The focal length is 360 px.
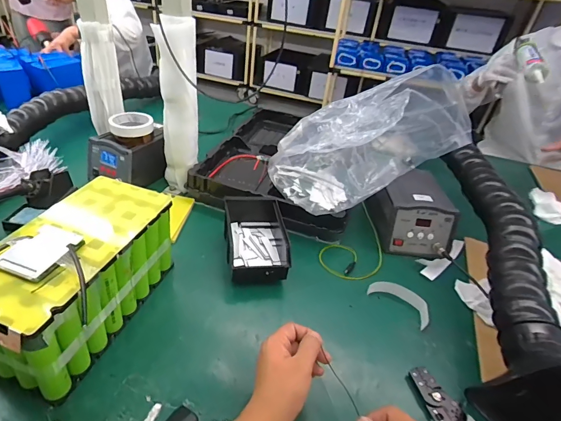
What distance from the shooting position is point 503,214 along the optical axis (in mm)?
669

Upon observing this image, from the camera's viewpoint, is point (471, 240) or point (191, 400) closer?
point (191, 400)

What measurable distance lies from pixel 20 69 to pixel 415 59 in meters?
2.005

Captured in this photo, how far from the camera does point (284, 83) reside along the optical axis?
282.0cm

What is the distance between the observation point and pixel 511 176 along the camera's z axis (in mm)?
1077

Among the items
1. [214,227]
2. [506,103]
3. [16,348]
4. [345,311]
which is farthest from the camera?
[506,103]

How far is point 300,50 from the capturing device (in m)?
2.672

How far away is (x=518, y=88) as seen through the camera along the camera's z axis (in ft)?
4.123

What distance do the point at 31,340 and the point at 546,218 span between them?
1098 mm

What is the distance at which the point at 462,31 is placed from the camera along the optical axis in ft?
7.175

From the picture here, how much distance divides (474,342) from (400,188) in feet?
1.037

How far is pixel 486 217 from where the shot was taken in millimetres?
686

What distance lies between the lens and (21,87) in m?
1.025

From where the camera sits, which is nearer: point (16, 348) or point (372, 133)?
point (16, 348)

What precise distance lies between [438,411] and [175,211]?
55.4 cm

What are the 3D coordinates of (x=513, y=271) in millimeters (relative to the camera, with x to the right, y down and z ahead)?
(358, 94, 585)

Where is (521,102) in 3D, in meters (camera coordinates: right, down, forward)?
(0.827, -0.374, 1.315)

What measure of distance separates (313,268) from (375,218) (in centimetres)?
21.6

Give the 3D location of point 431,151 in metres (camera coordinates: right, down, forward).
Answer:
(0.313, -0.124, 0.780)

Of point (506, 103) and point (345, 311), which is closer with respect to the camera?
point (345, 311)

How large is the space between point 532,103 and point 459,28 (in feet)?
3.636

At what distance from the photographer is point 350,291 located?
0.631m

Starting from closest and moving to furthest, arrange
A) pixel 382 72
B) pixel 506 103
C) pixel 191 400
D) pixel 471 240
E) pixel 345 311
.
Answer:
pixel 191 400 → pixel 345 311 → pixel 471 240 → pixel 506 103 → pixel 382 72
